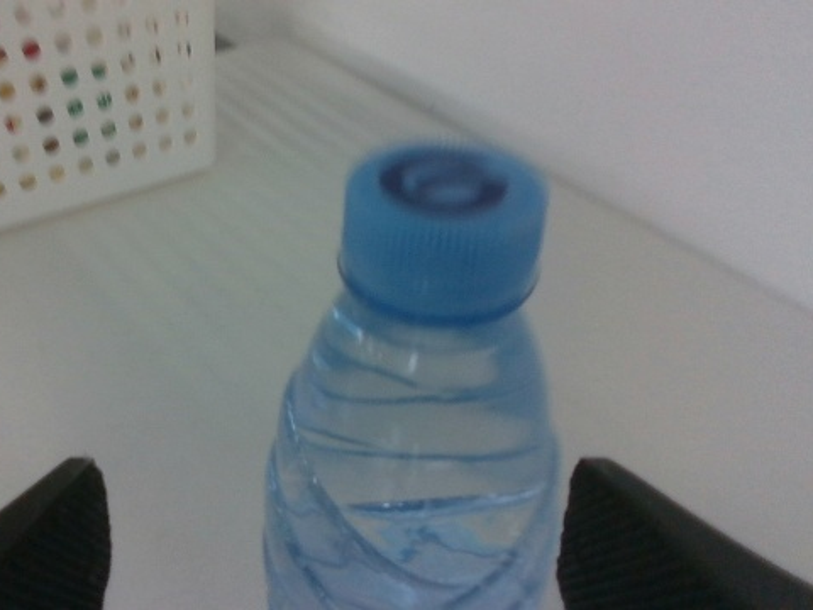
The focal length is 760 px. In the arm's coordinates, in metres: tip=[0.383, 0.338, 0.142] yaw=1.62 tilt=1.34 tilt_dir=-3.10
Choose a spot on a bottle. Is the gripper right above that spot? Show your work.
Bottle: at (410, 549)
Spot straight below the gripper: below the image
Error right in the image ~ 0.031 m
Error up in the image ~ 0.087 m
Image right, in the arm's axes = (cos(yaw), sin(yaw)) = (cos(1.62), sin(1.62)) = (-0.049, 0.999)
Image up, in the arm's axes = (-sin(yaw), cos(yaw)) = (-0.999, -0.049)
Move = error right * image right + error up * image up = 0.031 * (-0.049, 0.999) + 0.087 * (-0.999, -0.049) = (-0.088, 0.027) m
Goal = tip + move = (0.383, 0.338) + (-0.088, 0.027) = (0.295, 0.365) m
Length of the move = sqrt((-0.088)**2 + 0.027**2) = 0.092 m
Lined up (within 0.02 m)? 0.092 >= 0.02, so no
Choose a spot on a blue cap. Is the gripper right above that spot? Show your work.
Blue cap: at (444, 202)
Spot straight below the gripper: below the image
Error right in the image ~ 0.074 m
Error up in the image ~ 0.306 m
Image right, in the arm's axes = (cos(yaw), sin(yaw)) = (cos(1.62), sin(1.62)) = (-0.049, 0.999)
Image up, in the arm's axes = (-sin(yaw), cos(yaw)) = (-0.999, -0.049)
Move = error right * image right + error up * image up = 0.074 * (-0.049, 0.999) + 0.306 * (-0.999, -0.049) = (-0.309, 0.059) m
Goal = tip + move = (0.383, 0.338) + (-0.309, 0.059) = (0.074, 0.397) m
Length of the move = sqrt((-0.309)**2 + 0.059**2) = 0.315 m
Lined up (within 0.02 m)? 0.315 >= 0.02, so no
